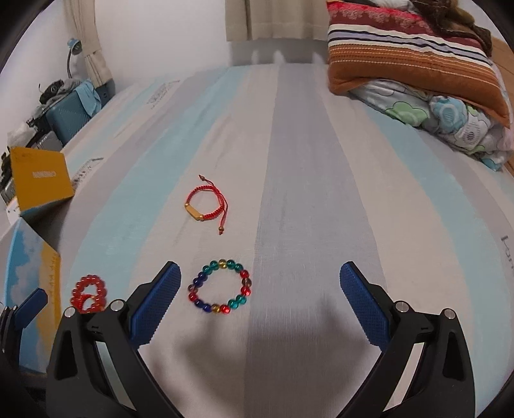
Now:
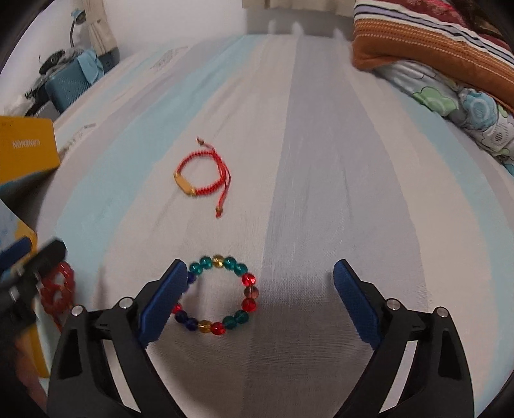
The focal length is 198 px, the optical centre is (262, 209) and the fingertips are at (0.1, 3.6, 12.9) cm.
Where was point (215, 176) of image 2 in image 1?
[216, 205]
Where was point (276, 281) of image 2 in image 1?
[264, 273]
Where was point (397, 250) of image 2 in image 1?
[354, 247]
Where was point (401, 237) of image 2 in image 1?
[358, 237]
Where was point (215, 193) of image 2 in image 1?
[217, 217]
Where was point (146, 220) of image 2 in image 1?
[166, 239]
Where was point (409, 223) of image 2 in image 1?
[366, 226]
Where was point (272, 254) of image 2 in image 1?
[260, 256]
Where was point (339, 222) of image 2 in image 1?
[307, 230]
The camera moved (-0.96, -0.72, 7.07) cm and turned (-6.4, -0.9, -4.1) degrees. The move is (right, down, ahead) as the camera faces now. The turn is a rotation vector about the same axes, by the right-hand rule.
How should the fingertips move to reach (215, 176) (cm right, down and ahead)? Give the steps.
Same point in image 1: (216, 205)
Lens distortion: small
Corrected for the turn = (216, 205) rotated by (6.4, 0.9, 4.1) degrees = (220, 180)
Disparity in x = 220 − 215 = 5 px, too small to triangulate
Depth ≈ 19.8 cm
Right of the camera = (x − centre x) × depth ÷ focal length = (215 − 262) × 19.8 ÷ 198 = -4.7 cm
Down from the camera = (y − centre y) × depth ÷ focal length = (176 − 209) × 19.8 ÷ 198 = -3.3 cm
Offset = (right, down, depth) − fingertips = (-4.7, -3.3, 19.8) − (0.1, 3.6, 12.9) = (-4.8, -6.9, 6.9) cm
If I closed now, would that point be between the fingertips? no
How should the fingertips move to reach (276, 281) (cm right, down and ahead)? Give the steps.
Same point in image 1: (264, 273)
Lens distortion: small
Corrected for the turn = (264, 273) rotated by (6.4, 0.9, 4.1) degrees = (263, 249)
Disparity in y = 249 − 281 = -32 px
Pixels from centre = 249 − 209 = 40 px
Depth = (focal length × move down − pixels from centre × move ahead) ÷ disparity = (198 × (-0.72) − 40 × 7.07) ÷ (-32) = (-142.56 − 282.8) ÷ (-32) = -425.36 ÷ (-32) = 13.3 cm
Right of the camera ≈ 1.0 cm
Down from the camera ≈ 5.0 cm
Offset = (right, down, depth) − fingertips = (1.0, 5.0, 13.3) − (0.1, 3.6, 12.9) = (0.9, 1.4, 0.4) cm
If I closed now, would that point be between the fingertips? maybe
